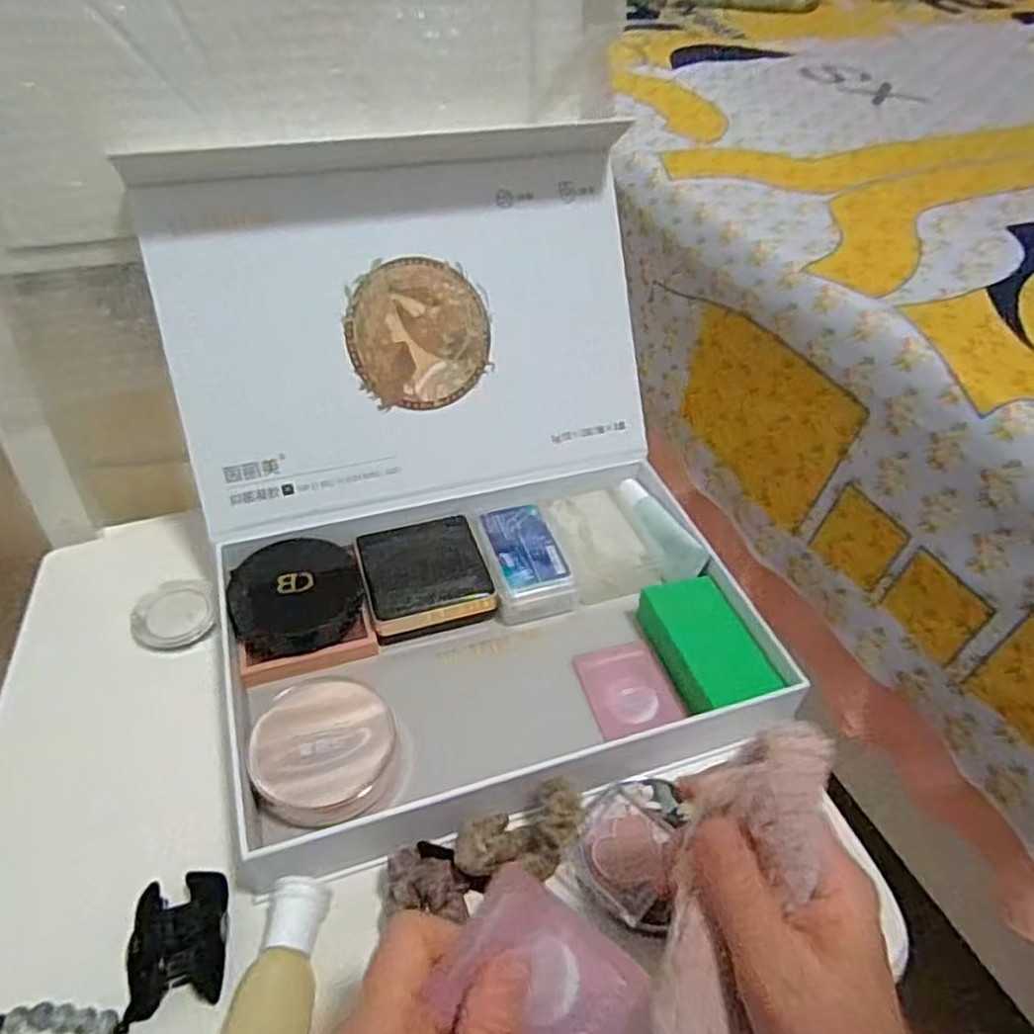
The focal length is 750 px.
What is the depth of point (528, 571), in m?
0.457
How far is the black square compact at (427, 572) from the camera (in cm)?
46.4
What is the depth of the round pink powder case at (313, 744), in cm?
37.3
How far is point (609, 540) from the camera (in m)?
0.477
